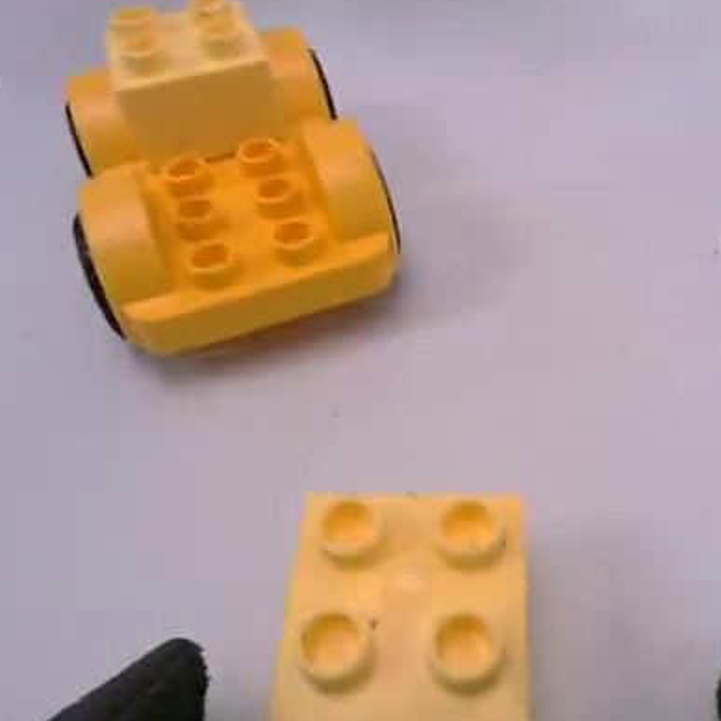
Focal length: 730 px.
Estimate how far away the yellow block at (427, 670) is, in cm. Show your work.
Physical size ≈ 3.1 cm
Endpoints: (277, 670), (527, 670)
Size in pixels = 527 - 277 = 250 px
Distance = focal length × physical size / size in pixels = 730 × 3.1 / 250 = 9.1 cm
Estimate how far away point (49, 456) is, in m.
0.140
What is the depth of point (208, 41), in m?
0.153
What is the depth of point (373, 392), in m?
0.146
